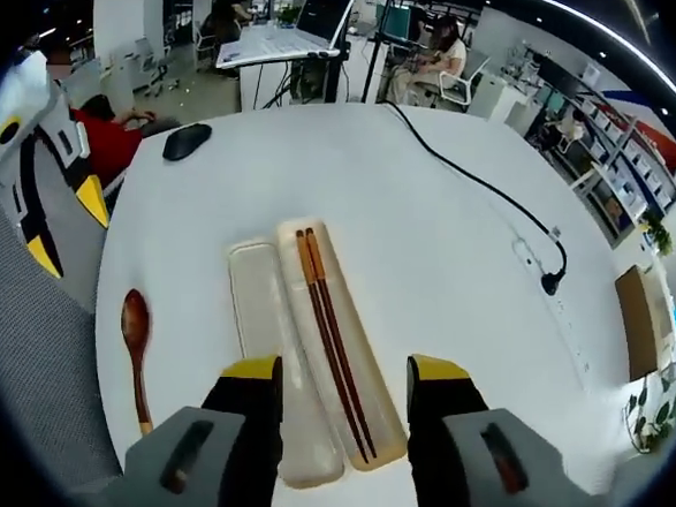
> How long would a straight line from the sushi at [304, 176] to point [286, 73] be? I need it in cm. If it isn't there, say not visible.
not visible
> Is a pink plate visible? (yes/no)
no
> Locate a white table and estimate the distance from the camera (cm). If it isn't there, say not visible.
[442, 269], 26.9cm
